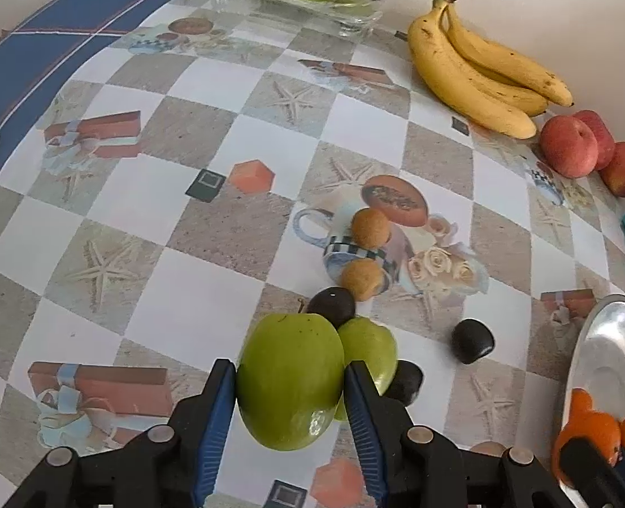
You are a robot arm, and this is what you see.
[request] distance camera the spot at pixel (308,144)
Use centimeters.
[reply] The spot at pixel (308,144) sits 25.4 cm from the camera.
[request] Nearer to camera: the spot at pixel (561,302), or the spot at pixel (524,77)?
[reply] In the comparison between the spot at pixel (561,302) and the spot at pixel (524,77), the closer to the camera is the spot at pixel (561,302).
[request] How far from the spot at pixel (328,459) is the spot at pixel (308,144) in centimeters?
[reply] The direct distance between the spot at pixel (308,144) and the spot at pixel (328,459) works out to 21.4 cm.
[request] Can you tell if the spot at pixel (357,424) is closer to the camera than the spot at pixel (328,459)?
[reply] yes
